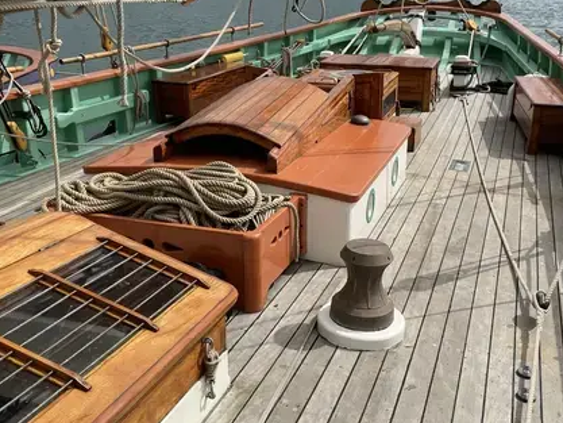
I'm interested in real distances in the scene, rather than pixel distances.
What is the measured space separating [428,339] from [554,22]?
34.8 meters

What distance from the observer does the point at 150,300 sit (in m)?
2.19

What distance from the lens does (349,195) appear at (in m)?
3.37

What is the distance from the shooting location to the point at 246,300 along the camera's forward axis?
3.07 metres

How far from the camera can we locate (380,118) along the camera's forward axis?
541 cm

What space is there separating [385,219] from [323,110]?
846 mm

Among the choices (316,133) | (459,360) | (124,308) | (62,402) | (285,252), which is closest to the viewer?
(62,402)

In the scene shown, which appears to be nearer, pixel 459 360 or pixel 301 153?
pixel 459 360

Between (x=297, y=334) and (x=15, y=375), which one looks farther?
(x=297, y=334)

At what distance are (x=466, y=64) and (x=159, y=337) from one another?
743cm

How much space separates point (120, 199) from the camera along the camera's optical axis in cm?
322

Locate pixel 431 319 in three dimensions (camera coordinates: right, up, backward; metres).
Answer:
(0.72, -0.52, -3.03)

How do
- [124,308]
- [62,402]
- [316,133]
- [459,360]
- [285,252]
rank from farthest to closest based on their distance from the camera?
[316,133], [285,252], [459,360], [124,308], [62,402]

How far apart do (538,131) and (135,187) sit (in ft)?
13.0

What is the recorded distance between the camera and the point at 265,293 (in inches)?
124

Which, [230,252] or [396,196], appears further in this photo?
[396,196]

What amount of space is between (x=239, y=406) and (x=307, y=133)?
6.38 ft

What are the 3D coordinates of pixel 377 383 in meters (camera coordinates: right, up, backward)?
(0.39, -0.69, -2.56)

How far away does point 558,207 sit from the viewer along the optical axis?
4504 millimetres

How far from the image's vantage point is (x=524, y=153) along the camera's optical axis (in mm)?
5775

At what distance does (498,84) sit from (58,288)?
7.67 meters

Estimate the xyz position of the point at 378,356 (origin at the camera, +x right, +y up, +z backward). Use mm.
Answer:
(421, -626, -2743)

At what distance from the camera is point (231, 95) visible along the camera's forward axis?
4.18 meters
